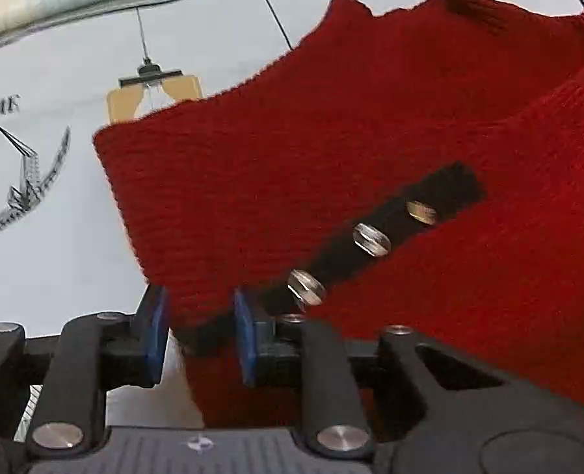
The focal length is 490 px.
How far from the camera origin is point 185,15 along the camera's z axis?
325mm

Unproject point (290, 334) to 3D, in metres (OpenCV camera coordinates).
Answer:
(0.000, 0.022, 0.111)

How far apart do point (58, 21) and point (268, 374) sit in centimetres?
32.9

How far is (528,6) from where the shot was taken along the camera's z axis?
365 millimetres

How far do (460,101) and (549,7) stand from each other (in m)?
0.203

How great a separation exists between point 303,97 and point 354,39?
0.062m

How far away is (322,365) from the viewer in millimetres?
90

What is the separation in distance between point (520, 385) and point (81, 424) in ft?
0.235

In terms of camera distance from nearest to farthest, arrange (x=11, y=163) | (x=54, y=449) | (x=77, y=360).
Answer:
(x=54, y=449) < (x=77, y=360) < (x=11, y=163)

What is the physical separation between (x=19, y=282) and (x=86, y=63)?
0.159 meters

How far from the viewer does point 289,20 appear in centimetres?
33.2

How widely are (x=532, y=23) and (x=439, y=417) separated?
345 mm

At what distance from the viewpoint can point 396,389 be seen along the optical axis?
90mm

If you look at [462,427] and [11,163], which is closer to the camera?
[462,427]

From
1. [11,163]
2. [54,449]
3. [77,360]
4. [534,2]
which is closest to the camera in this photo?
[54,449]

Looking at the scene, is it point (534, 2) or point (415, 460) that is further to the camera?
point (534, 2)

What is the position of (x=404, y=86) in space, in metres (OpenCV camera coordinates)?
(0.070, -0.089, 0.286)

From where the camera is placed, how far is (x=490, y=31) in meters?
0.315

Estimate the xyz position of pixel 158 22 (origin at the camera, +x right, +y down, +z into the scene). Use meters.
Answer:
(-0.093, -0.154, 0.321)

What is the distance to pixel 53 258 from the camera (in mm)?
253

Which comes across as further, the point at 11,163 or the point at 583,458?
the point at 11,163

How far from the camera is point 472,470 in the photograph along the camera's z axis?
59mm

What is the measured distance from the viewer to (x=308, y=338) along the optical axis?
10.3 cm
